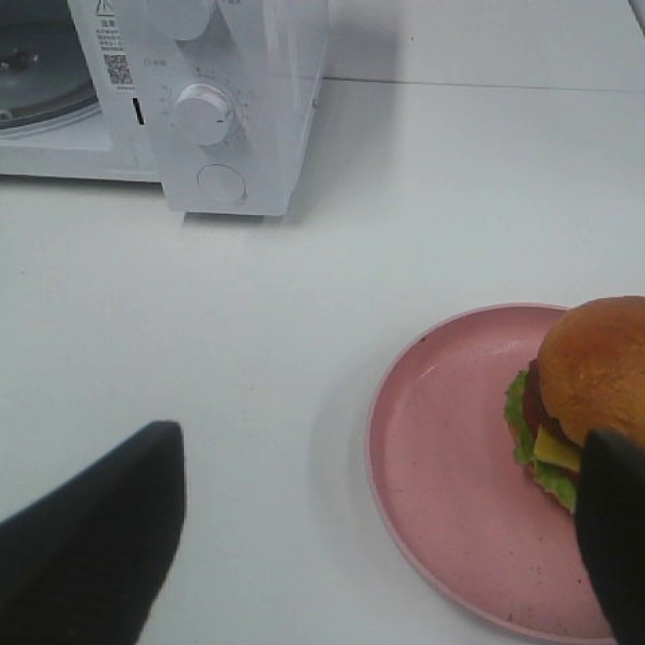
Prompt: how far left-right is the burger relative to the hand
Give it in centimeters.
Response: Just about 11.7 centimetres right.

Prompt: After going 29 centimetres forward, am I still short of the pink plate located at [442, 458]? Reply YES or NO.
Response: NO

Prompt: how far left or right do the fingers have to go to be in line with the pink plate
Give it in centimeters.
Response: 3.5 centimetres right or so.

